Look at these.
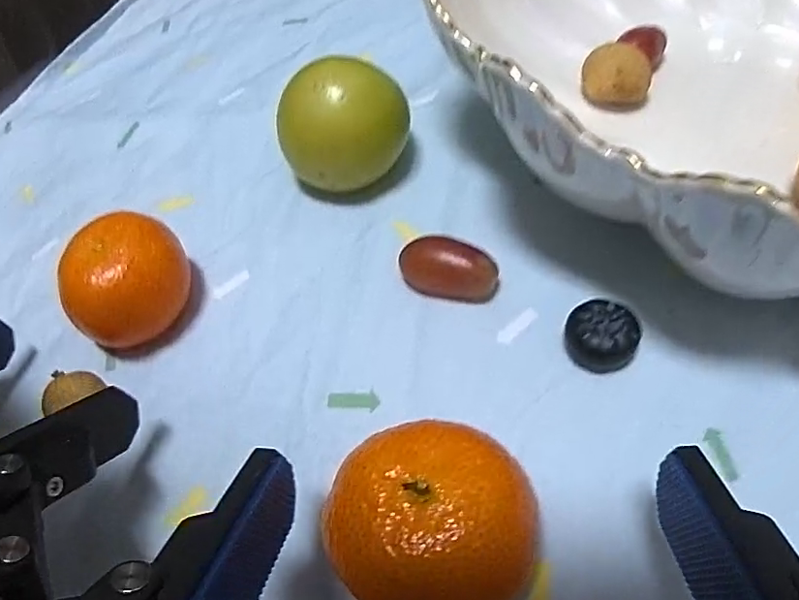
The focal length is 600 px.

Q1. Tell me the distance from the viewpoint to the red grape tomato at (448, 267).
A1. roughly 17.9 centimeters

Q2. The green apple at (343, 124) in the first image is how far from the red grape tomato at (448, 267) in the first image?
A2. roughly 6.0 centimeters

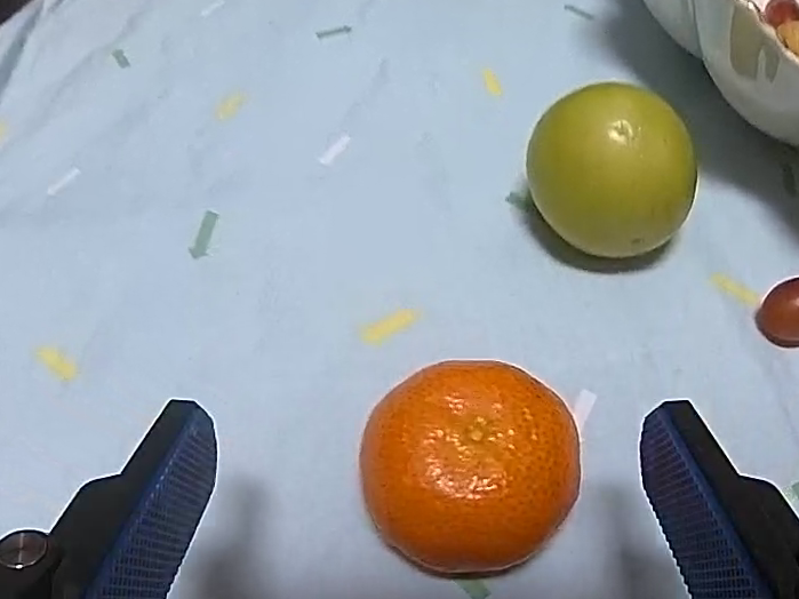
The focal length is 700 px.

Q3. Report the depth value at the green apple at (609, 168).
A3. roughly 17.4 centimeters

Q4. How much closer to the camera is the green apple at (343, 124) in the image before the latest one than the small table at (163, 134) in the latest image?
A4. 5.0 centimeters

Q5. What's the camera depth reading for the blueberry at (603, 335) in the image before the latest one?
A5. roughly 16.3 centimeters

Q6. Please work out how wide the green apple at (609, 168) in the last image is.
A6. roughly 4.7 centimeters

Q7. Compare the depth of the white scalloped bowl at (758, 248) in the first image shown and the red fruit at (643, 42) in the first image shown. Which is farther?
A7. the red fruit

